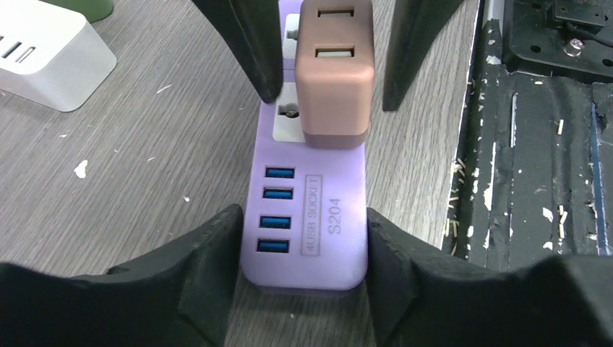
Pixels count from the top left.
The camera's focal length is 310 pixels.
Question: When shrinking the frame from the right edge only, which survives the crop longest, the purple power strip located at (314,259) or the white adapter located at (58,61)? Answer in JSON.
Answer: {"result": "the white adapter"}

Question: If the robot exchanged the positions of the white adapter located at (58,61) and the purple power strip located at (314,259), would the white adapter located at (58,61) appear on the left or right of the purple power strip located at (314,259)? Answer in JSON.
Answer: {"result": "right"}

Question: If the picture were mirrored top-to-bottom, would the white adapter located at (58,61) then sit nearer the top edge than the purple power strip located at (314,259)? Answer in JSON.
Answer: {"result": "no"}

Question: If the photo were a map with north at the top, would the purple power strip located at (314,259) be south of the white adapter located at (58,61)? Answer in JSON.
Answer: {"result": "yes"}

